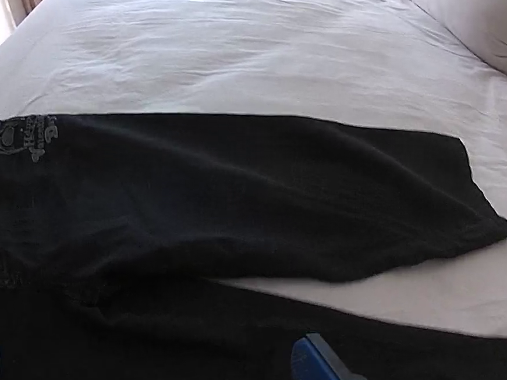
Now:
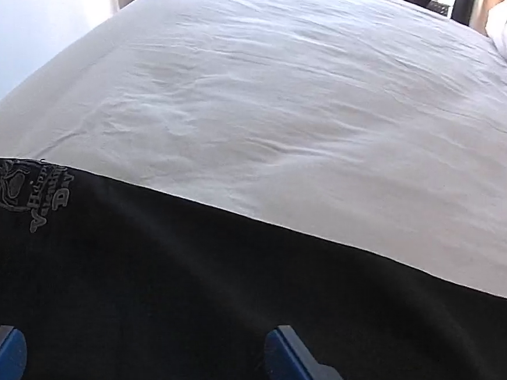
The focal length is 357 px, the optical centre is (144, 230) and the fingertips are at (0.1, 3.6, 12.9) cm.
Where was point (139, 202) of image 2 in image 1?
[115, 122]
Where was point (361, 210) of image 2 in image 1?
[278, 96]
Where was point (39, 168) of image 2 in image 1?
[24, 120]
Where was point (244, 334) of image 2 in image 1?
[224, 177]
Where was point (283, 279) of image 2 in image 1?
[238, 142]
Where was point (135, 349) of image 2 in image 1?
[150, 205]
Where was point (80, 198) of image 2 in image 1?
[67, 129]
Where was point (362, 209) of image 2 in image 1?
[279, 95]
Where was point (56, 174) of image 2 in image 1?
[40, 119]
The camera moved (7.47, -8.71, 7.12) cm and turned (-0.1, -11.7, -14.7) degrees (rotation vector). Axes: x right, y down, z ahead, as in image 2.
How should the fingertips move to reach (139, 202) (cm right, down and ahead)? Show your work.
In image 1: (115, 122)
Lens distortion: small
Without the rotation = (115, 122) rotated by (0.1, 11.7, 14.7) degrees = (216, 126)
Shift in x = 216 − 139 = 77 px
Pixels from centre = 216 − 144 = 72 px
Depth = (focal length × move right − pixels from centre × move ahead) / shift = (357 × 7.47 − 72 × 7.12) / 77 = (2666.79 − 512.64) / 77 = 2154.15 / 77 = 28.0 cm
Right of the camera = (x − centre x) × depth / focal length = (139 − 144) × 28.0 / 357 = -0.4 cm
Down from the camera = (y − centre y) × depth / focal length = (202 − 230) × 28.0 / 357 = -2.2 cm
From the fingertips = (right, down, depth) − fingertips = (-0.4, -2.2, 28.0) − (0.1, 3.6, 12.9) = (-0.5, -5.8, 15.1) cm
Is that point where the fingertips would close? no
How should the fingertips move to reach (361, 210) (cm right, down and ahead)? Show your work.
In image 1: (278, 96)
Lens distortion: too large to triangulate
Depth ≈ 25.7 cm
Right of the camera ≈ 18.0 cm
Down from the camera ≈ -1.7 cm
From the fingertips = (right, down, depth) − fingertips = (18.0, -1.7, 25.7) − (0.1, 3.6, 12.9) = (17.9, -5.3, 12.8) cm
Is that point where the fingertips would close? no
